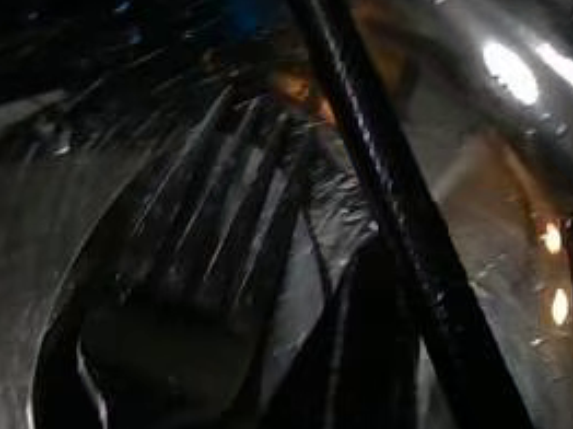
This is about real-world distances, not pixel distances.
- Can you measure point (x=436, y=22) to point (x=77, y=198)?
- 6.5 cm
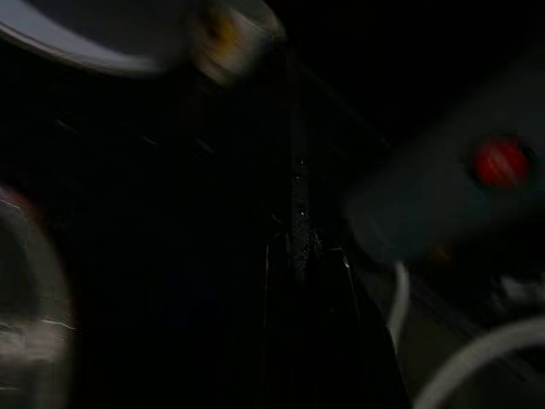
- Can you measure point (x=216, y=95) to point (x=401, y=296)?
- 31.5 cm
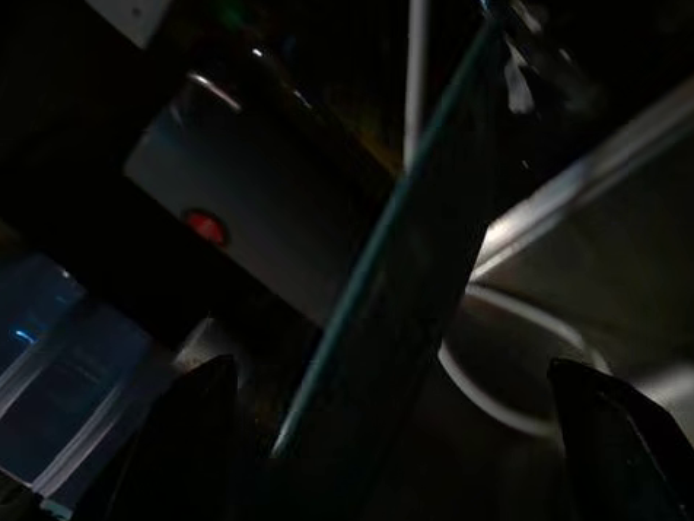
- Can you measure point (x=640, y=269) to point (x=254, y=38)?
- 35.5 cm
